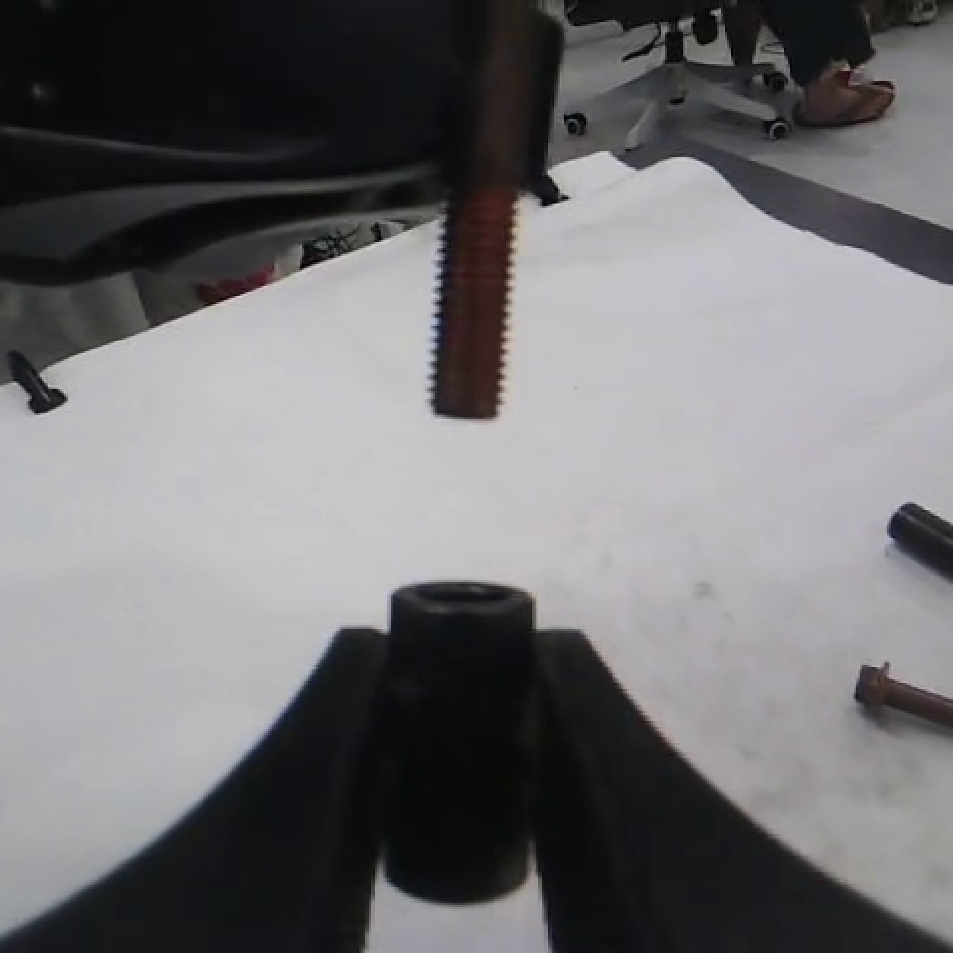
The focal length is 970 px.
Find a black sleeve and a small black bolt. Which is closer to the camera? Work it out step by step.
Black sleeve: at (459, 745), depth ≈ 10.7 cm
Small black bolt: at (36, 384), depth ≈ 66.5 cm
Depths: 10.7 < 66.5
Closer to the camera: black sleeve
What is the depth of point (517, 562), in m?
0.457
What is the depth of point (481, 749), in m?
0.107
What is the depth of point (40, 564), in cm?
51.7
